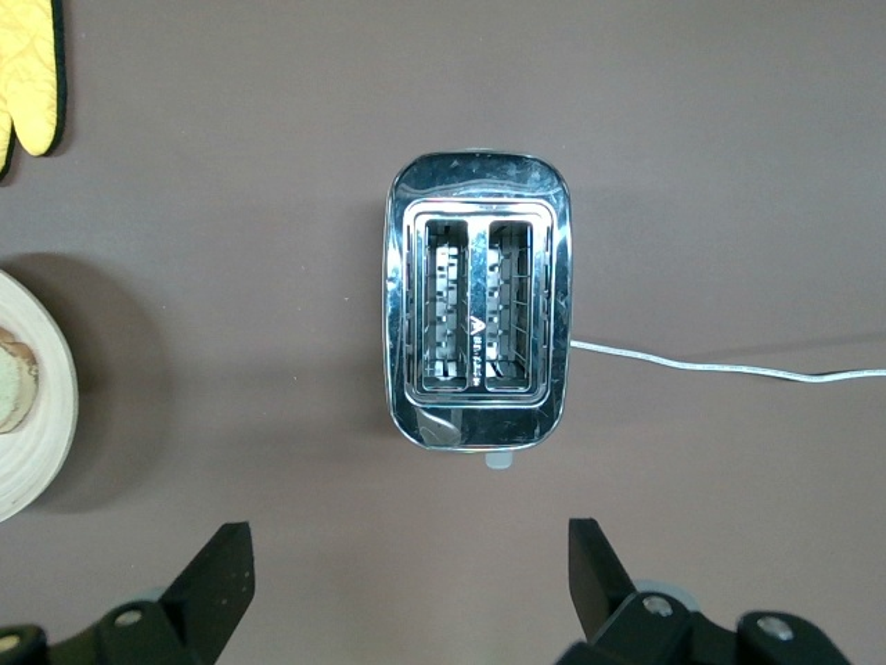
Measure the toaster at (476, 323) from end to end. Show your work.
Actual size ≈ 24.4 cm
Opposite edges: (476, 153), (476, 450)
Apparent size = 450 - 153 = 297 px
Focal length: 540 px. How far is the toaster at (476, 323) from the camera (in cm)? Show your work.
Distance from the camera = focal length × actual size / apparent size = 540 × 24.4 / 297 = 44.4 cm
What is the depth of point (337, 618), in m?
0.653
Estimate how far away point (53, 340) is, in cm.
57.5
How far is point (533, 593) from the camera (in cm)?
65.3
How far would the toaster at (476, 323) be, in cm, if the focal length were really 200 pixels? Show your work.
Distance from the camera = focal length × actual size / apparent size = 200 × 24.4 / 297 = 16.4 cm
